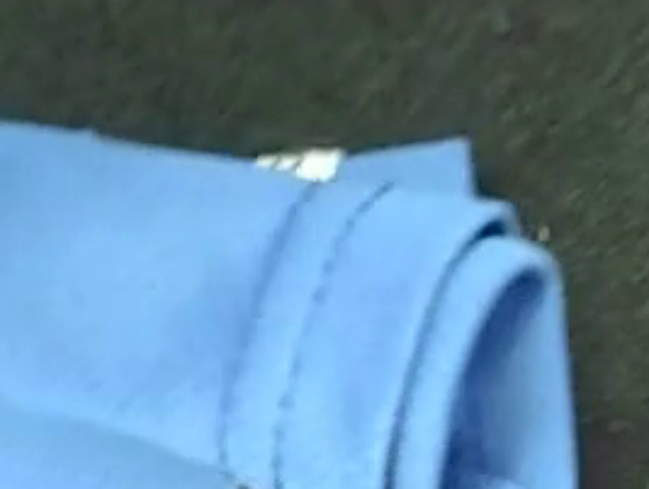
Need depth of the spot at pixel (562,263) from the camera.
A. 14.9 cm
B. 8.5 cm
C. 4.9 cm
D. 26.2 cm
A
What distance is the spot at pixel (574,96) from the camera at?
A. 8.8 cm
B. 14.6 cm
B
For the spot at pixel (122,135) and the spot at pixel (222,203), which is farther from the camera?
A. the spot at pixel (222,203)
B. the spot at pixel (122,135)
B
